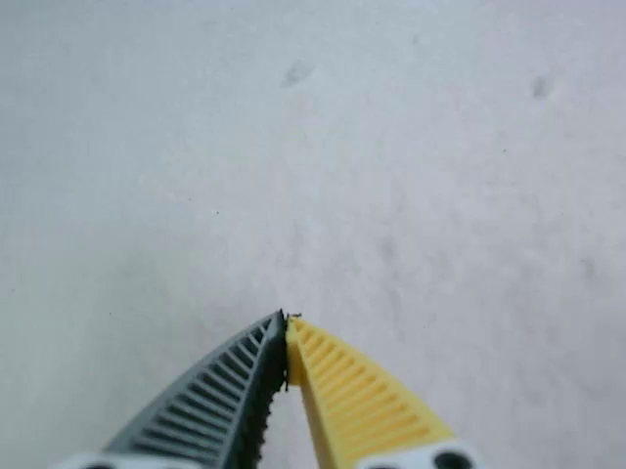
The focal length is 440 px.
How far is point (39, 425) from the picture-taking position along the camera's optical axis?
0.180m

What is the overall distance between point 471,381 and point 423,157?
0.362 feet

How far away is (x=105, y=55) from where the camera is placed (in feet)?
1.017

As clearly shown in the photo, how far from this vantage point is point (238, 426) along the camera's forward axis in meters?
0.085

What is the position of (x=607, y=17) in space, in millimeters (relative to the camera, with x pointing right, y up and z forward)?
(172, 129, 257)

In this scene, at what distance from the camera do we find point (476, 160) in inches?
8.55

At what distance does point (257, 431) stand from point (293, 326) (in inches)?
1.30

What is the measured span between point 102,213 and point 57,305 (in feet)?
0.171

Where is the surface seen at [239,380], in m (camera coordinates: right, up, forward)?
(-0.016, -0.031, 0.096)

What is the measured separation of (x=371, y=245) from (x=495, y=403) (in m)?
0.080

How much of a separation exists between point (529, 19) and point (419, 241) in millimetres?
170

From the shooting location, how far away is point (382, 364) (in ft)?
0.568

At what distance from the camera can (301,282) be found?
197 mm

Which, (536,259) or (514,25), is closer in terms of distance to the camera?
(536,259)

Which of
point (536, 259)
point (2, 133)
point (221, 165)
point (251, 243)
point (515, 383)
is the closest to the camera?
point (515, 383)

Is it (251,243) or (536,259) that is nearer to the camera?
(536,259)

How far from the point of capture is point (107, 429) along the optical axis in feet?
0.575

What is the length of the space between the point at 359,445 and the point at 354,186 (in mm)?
153

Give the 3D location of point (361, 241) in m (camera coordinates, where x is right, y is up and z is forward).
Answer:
(0.022, -0.002, 0.203)

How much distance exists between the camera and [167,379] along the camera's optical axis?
182mm

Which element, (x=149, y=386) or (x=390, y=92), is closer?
(x=149, y=386)

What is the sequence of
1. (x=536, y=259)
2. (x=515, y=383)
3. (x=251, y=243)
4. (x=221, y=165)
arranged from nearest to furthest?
(x=515, y=383), (x=536, y=259), (x=251, y=243), (x=221, y=165)

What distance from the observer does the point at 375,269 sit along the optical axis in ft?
0.640
